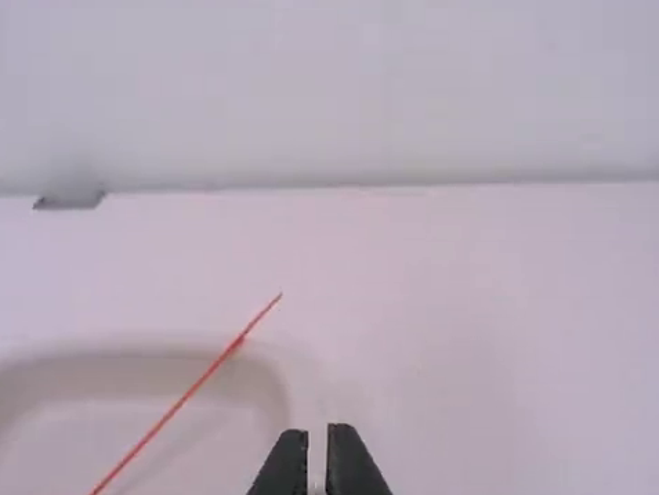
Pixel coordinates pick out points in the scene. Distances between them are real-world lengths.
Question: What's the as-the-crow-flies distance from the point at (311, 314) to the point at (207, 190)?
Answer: 0.247 meters

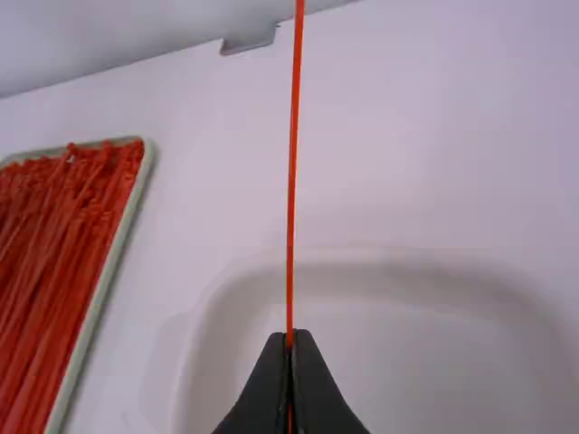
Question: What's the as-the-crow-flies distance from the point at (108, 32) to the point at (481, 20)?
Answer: 0.416 meters

